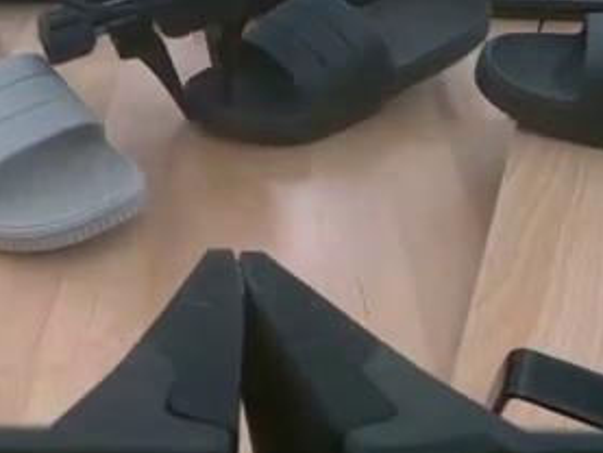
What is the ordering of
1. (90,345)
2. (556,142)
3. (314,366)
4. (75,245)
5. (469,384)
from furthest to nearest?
(556,142), (75,245), (90,345), (469,384), (314,366)

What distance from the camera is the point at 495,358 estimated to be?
0.319m

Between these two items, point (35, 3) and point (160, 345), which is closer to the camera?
point (160, 345)

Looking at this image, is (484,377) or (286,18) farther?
(286,18)

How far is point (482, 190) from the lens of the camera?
0.469 metres

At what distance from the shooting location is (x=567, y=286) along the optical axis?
35.7cm

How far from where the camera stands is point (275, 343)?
81mm

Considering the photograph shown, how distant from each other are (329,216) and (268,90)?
0.106 meters

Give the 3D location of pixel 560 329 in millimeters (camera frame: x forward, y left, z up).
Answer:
(336, -110, -44)

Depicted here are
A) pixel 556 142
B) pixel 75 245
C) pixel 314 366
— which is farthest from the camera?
pixel 556 142

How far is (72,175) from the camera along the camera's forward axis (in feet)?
1.292

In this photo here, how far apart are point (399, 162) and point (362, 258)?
98 mm

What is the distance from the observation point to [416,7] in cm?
60.0

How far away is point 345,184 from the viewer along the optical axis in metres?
0.460

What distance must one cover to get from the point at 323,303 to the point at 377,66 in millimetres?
422

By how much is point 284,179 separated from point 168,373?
1.281 ft

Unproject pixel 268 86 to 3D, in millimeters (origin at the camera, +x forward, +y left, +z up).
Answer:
(483, 23, 96)

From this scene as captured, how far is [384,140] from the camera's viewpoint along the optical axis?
50.0 cm

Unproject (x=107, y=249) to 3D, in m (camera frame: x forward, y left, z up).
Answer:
(0.392, 0.110, -0.013)

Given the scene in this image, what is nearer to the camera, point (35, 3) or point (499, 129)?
point (499, 129)

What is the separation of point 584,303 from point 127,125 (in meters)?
0.301

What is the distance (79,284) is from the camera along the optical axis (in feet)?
1.213

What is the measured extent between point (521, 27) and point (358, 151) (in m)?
0.249
